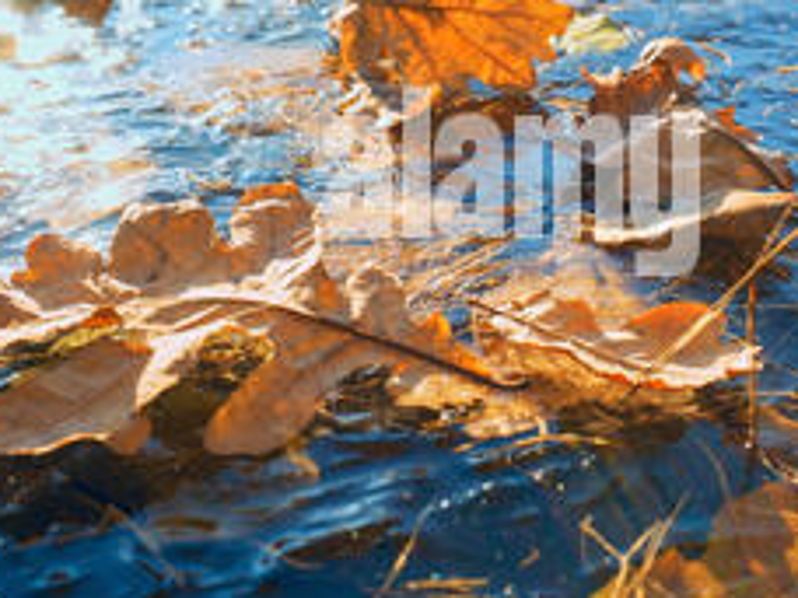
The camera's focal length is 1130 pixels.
From where the picture was taken, the golden maple leaf located at (449, 22) is about 33.0 cm away.
